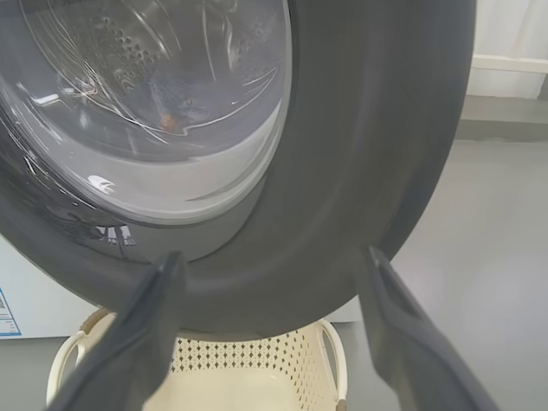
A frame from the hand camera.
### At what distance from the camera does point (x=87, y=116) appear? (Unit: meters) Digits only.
0.427

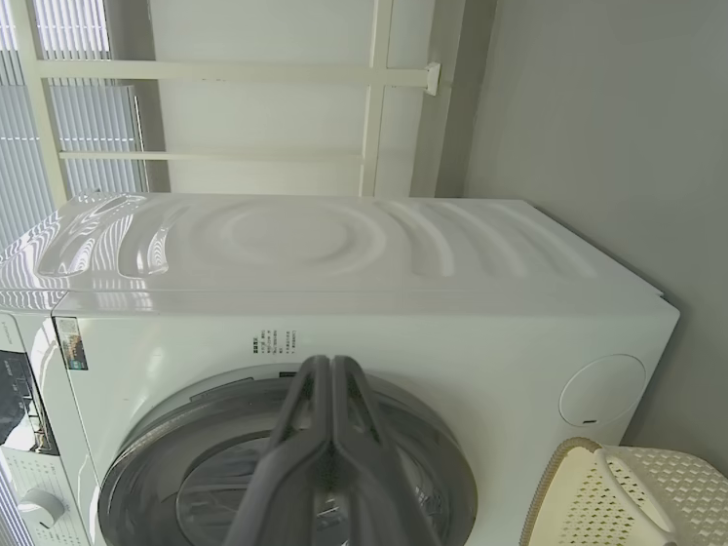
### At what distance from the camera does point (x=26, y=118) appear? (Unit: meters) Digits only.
1.163

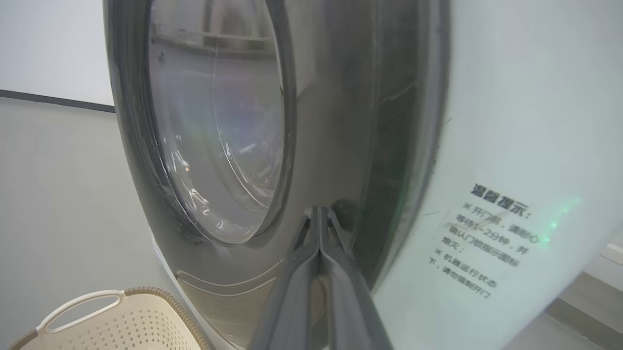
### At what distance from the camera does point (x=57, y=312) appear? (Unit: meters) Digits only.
0.308

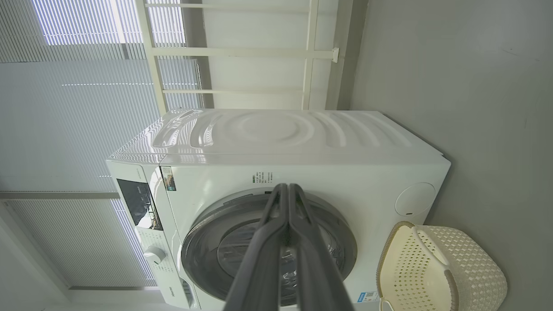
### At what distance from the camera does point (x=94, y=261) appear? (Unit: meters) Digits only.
1.933

